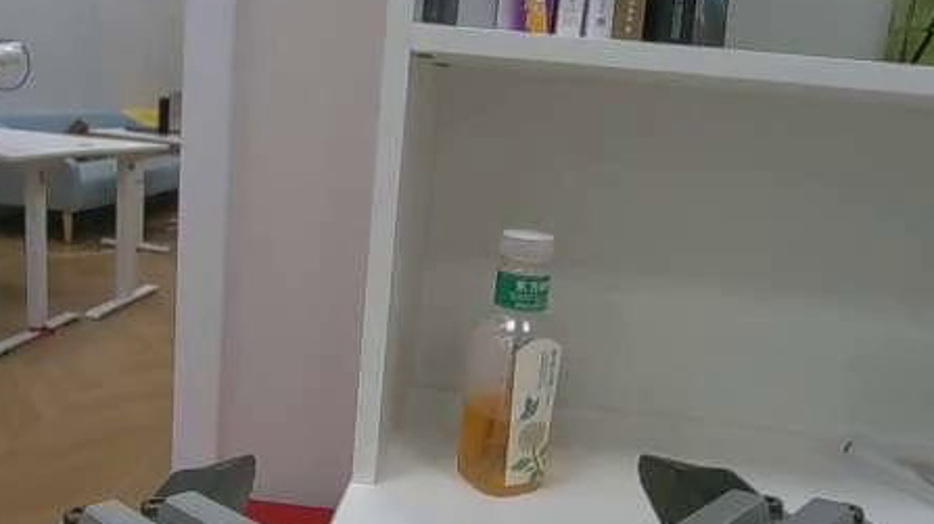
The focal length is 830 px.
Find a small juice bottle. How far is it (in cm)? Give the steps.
Pixel: (512, 353)
Endpoints: (500, 496), (527, 230)
Span in pixels = sqrt((527 - 500)^2 + (496 - 230)^2) = 267 px
True span: about 20.5 cm
Distance from the camera = focal length * true span / span in pixels = 830 * 20.5 / 267 = 63.7 cm
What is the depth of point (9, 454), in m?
2.286
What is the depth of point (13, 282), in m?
4.087
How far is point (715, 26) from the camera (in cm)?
68.7
